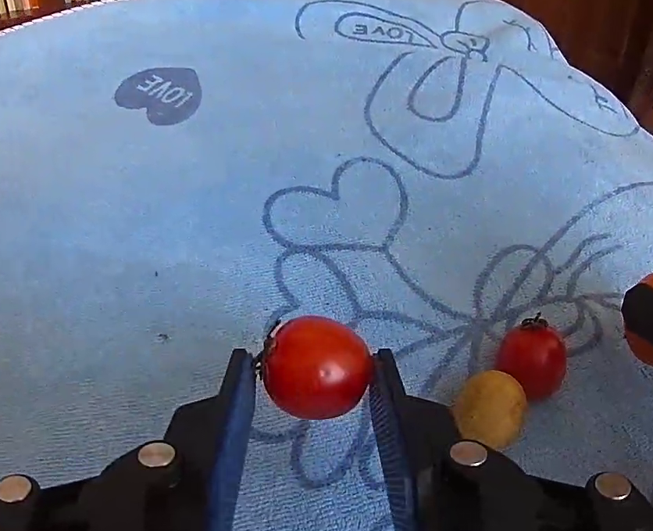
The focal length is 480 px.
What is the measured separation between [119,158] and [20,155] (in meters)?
0.08

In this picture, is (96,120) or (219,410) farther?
(96,120)

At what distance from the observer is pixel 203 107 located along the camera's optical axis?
292 mm

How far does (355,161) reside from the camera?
25.6 centimetres

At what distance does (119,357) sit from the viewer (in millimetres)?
176

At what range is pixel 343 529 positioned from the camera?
0.459 feet

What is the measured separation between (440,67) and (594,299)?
202mm

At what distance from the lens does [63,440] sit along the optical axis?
151 millimetres

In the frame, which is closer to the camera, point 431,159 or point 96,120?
point 431,159

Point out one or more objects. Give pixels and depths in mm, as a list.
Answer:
- round red tomato (318, 366): 114 mm
- blue printed towel (80, 217): 223 mm

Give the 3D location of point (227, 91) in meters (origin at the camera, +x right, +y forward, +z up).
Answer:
(-0.067, 0.308, 0.118)

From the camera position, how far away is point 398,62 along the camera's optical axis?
33.0 cm

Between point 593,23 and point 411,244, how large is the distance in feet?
4.08

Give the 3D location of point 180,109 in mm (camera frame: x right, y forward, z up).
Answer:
(-94, 290, 100)

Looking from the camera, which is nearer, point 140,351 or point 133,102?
point 140,351

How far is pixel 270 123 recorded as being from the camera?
0.916ft

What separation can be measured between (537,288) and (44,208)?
0.832 feet

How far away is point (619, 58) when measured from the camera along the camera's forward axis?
1.08 meters
